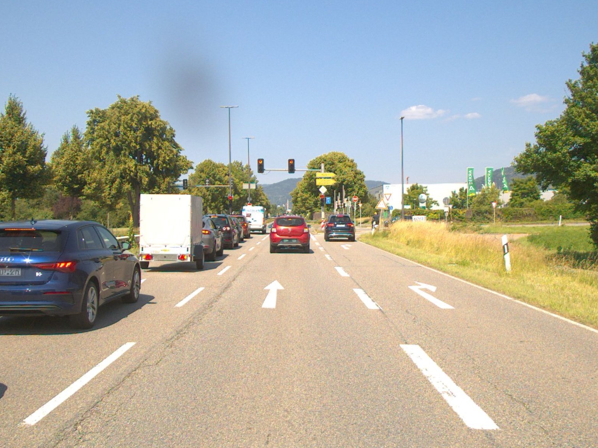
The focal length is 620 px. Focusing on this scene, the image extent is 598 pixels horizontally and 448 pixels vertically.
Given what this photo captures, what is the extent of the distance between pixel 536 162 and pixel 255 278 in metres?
16.2

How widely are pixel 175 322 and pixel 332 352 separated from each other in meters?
2.84

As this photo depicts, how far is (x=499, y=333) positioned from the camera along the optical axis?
27.1 feet

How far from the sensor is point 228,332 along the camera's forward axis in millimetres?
8345

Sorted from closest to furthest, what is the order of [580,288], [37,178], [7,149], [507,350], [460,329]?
1. [507,350]
2. [460,329]
3. [580,288]
4. [7,149]
5. [37,178]

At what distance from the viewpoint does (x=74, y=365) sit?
21.3ft

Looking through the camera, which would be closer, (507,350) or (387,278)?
(507,350)

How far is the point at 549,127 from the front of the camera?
25714 millimetres

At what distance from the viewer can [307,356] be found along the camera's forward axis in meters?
6.92

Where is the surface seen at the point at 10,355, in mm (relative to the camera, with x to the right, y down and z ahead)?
(-3217, 1399, 6995)

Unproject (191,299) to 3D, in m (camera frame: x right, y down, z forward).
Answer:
(-2.00, 1.34, 11.60)

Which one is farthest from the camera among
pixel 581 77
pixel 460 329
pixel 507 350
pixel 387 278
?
pixel 581 77

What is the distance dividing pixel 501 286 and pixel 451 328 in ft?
17.2

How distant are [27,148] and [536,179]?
124ft

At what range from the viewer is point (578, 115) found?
2531 cm

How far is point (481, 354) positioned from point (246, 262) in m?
14.5

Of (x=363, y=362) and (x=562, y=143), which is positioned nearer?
(x=363, y=362)

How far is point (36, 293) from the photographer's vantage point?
7.78 meters

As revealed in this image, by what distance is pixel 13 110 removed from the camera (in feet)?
158

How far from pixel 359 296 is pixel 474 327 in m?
3.50

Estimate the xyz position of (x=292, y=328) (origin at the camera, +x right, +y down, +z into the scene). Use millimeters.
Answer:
(-94, 1365, 8529)

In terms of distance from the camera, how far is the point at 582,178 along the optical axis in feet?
82.9

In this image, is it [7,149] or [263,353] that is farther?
[7,149]
